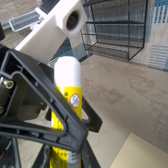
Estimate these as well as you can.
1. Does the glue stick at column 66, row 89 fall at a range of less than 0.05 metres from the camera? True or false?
False
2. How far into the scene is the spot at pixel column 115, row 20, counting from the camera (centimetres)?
About 62.4 centimetres.
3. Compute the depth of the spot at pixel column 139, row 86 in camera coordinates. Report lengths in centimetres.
It's about 51.4 centimetres away.
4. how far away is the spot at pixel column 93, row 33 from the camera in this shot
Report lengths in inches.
Roughly 30.8 inches.
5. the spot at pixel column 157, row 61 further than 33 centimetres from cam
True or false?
True
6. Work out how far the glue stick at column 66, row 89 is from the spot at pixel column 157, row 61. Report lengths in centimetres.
I'd say 64.4 centimetres.
